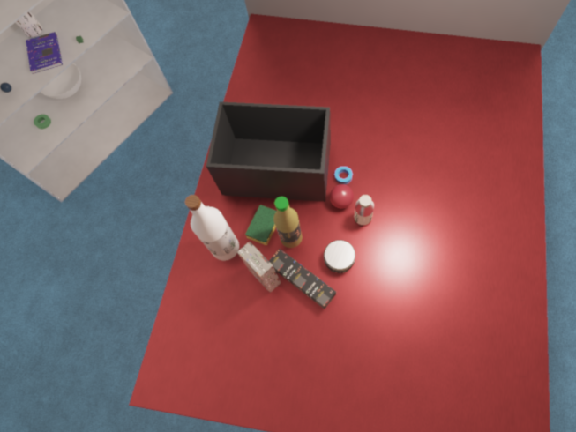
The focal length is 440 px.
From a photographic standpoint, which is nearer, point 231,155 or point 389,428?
point 389,428

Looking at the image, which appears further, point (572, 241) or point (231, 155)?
point (572, 241)

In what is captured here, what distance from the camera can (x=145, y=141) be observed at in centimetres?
228.0

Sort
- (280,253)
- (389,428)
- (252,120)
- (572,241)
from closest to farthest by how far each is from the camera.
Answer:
(389,428)
(280,253)
(252,120)
(572,241)

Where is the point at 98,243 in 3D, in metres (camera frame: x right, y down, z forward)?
(-0.856, 0.126, 2.085)

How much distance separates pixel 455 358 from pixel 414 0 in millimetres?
1073

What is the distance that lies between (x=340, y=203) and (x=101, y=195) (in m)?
1.42

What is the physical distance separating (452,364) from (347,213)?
47.6 cm

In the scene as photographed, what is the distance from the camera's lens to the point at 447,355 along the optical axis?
106.1 centimetres

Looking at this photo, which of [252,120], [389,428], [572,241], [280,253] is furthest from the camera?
[572,241]

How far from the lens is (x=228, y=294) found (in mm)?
1181

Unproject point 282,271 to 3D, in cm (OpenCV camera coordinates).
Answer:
(-1.3, 14.3, 115.3)

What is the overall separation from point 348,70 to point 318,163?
0.36 m

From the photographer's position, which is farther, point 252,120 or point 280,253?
point 252,120

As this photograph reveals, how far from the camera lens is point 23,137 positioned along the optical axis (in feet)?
6.65

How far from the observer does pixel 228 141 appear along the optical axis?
1.30 meters

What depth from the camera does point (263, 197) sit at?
127.6 cm

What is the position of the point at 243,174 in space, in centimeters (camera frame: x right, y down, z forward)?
(-11.3, -10.8, 115.7)

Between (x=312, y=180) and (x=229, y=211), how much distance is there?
0.28 metres

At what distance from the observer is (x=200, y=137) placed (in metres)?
2.26

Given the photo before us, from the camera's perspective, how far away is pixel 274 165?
131.6 cm

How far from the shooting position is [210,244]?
3.610ft

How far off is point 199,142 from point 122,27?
605mm
